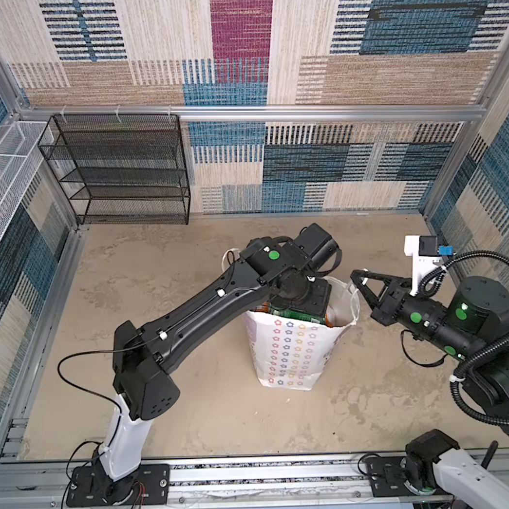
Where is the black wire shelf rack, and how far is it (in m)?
(112, 168), 1.126 m
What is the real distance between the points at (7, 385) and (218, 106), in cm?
87.9
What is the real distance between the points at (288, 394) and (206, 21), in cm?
86.2
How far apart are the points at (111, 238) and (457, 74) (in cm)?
106.6
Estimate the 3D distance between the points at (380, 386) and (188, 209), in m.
0.72
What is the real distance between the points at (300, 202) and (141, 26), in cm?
69.9
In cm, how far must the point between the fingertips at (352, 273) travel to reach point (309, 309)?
10.1
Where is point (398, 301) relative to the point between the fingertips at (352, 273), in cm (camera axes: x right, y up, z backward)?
3.7, -3.5, 9.9
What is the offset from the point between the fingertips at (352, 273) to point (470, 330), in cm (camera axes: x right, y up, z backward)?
10.3, -6.5, 16.0
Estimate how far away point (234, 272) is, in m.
0.53
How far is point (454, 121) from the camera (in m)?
1.04
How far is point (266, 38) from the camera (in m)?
0.85
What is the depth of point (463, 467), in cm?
61.1
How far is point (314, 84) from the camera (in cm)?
94.5
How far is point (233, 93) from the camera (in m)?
0.95
